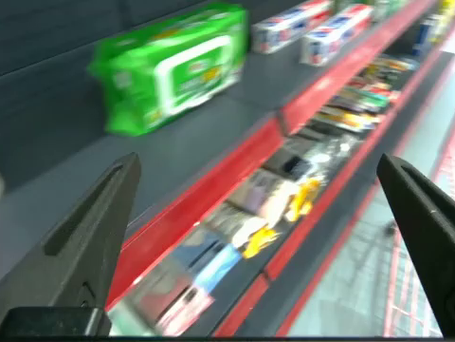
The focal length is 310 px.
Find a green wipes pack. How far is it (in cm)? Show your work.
Position in the image: (172, 66)
Opposite edges: (159, 20), (190, 109)
Size in the image = √((190 - 159)² + (109 - 20)²) = 94 px
True size ≈ 11.4 cm
Distance from the camera = focal length × true size / size in the image = 310 × 11.4 / 94 = 37.6 cm
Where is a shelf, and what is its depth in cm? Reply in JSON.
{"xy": [172, 152], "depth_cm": 35.7}
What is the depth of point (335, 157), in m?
0.931
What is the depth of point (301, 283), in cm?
107.3
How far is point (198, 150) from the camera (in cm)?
35.4
